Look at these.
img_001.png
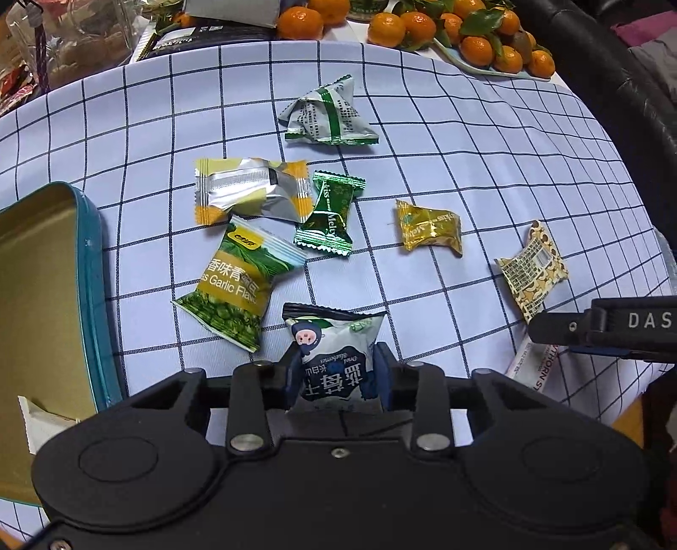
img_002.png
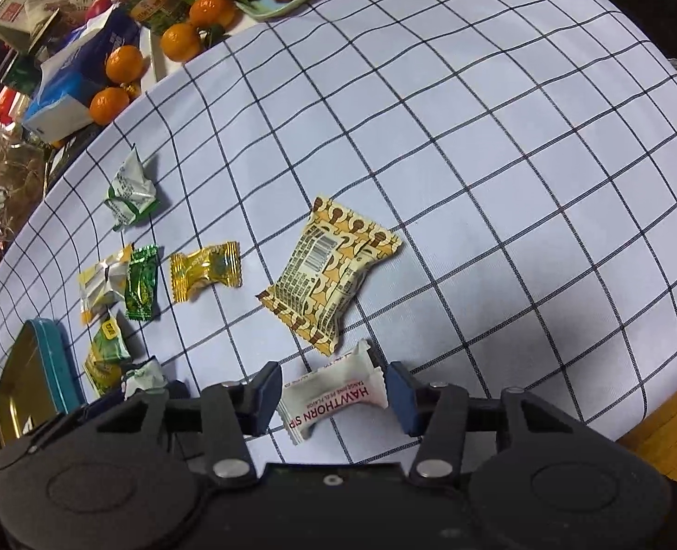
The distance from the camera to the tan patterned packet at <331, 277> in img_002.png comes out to 17.4 cm.
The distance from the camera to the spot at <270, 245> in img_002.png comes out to 21.0 cm.
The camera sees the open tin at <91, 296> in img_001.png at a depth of 13.6 cm.
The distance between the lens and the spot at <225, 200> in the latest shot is 22.8 cm.
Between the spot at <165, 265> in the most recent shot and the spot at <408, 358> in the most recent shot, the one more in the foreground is the spot at <408, 358> in the most recent shot.
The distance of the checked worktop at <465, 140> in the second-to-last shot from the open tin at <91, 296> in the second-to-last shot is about 30.3 cm.
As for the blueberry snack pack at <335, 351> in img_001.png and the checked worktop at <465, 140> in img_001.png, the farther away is the checked worktop.
